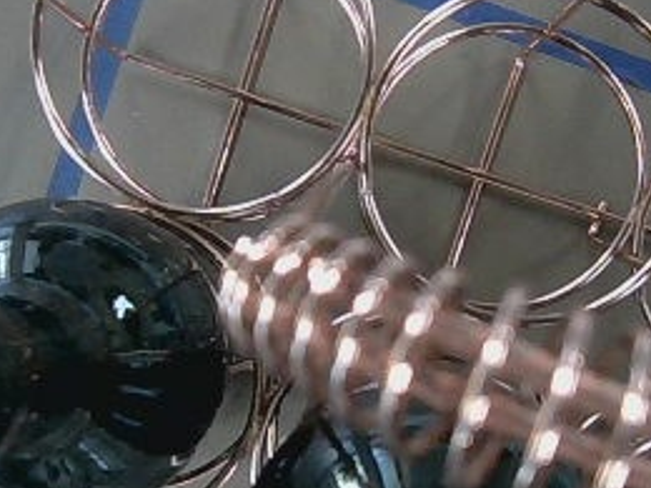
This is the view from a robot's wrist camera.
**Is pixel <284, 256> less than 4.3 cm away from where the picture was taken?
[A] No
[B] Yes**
[A]

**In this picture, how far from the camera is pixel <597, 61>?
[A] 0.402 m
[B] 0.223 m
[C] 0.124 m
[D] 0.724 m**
[A]

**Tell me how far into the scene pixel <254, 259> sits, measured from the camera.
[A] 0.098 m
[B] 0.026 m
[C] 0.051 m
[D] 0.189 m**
[A]

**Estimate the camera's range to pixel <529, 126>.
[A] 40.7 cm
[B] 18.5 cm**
[A]

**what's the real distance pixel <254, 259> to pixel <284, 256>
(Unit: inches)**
0.1 in.

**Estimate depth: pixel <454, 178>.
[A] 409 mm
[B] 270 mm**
[A]

